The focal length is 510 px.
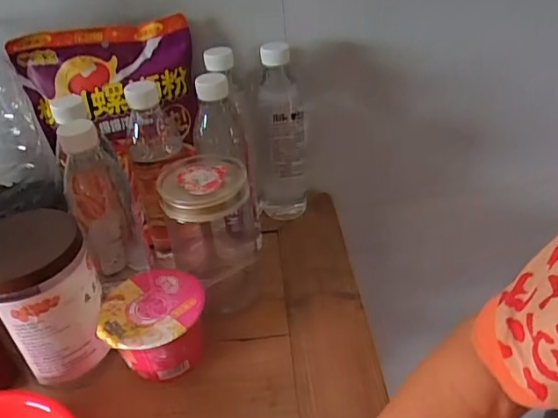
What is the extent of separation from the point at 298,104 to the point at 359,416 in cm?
36.0

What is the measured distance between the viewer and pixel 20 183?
25.82 inches

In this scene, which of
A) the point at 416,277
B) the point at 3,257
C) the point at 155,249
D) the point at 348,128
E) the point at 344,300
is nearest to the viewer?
the point at 3,257

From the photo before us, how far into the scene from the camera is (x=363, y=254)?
849mm

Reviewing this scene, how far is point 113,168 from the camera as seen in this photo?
1.562ft

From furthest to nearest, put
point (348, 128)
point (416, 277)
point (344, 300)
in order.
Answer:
point (416, 277)
point (348, 128)
point (344, 300)

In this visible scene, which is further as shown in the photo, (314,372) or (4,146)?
(4,146)

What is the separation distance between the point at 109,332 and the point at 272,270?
196 mm

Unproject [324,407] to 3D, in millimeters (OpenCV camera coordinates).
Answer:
(41, 177, 451)

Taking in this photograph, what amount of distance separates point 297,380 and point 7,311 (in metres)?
0.261

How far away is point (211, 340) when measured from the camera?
0.515 m

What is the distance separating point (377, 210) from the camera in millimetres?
794

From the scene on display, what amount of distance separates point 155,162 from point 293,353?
0.246m

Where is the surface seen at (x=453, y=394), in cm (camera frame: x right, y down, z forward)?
(11.1, 11.8, 32.1)

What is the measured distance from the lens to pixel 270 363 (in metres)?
0.494

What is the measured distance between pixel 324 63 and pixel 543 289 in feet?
1.277

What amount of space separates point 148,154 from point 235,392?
0.270 meters

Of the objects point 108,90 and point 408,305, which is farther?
point 408,305

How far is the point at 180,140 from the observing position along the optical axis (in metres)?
0.594

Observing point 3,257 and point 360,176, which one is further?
point 360,176

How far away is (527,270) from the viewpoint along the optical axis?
31.1 centimetres

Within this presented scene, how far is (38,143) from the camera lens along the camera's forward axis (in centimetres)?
60.6

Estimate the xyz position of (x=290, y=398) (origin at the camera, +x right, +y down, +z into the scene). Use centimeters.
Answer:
(1.0, 17.2, 45.9)
